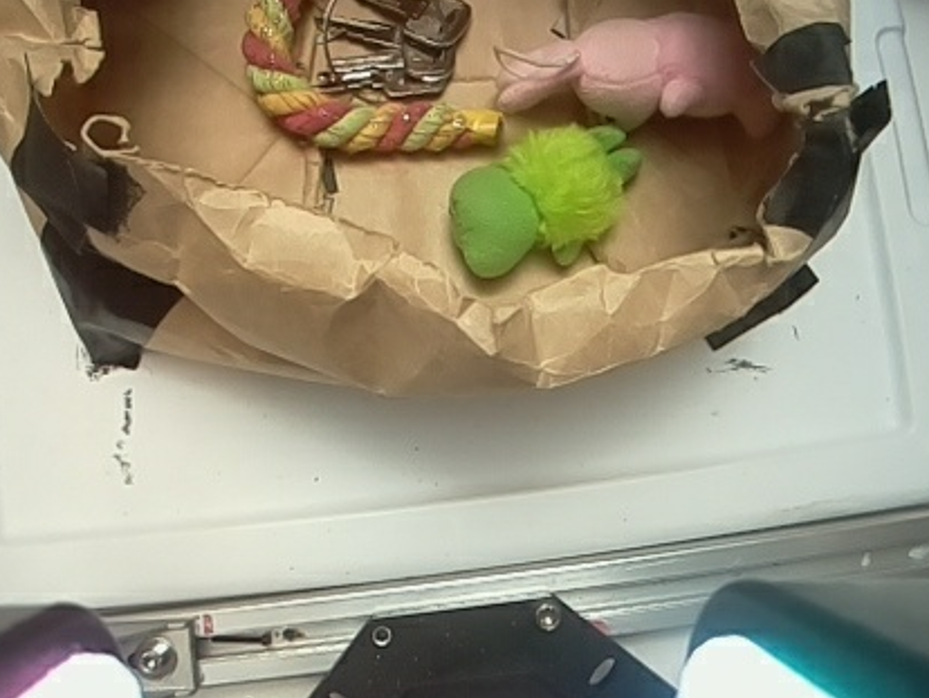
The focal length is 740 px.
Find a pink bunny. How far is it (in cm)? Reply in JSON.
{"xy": [656, 63], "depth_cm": 25.1}
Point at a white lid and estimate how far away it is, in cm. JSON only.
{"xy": [443, 470], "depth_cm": 30.1}
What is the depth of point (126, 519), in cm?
30.3
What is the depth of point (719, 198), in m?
0.28
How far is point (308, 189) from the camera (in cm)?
29.4
